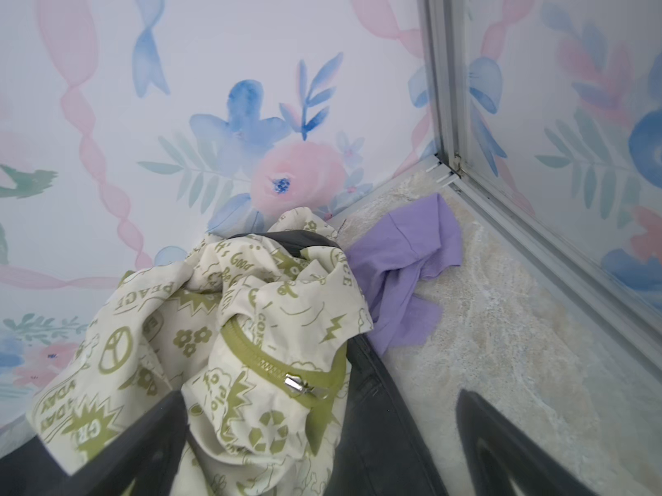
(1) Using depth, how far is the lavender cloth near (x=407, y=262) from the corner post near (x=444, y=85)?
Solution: 229 mm
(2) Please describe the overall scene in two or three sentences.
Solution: A crumpled cream fabric item with green printed designs and a green zip lies in a corner, partly over something black, with a lavender cloth beside it. The surrounding walls are decorated with pastel flowers and ribbons, and a metal post stands where they meet. Dark, blurred gripper fingers are visible at the bottom edge.
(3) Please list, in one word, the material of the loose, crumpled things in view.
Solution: Fabric
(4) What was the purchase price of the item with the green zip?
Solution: The price cannot be determined from the photo.
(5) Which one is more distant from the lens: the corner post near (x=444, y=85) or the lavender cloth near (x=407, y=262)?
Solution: The corner post
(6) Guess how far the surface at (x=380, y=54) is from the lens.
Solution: 343 mm
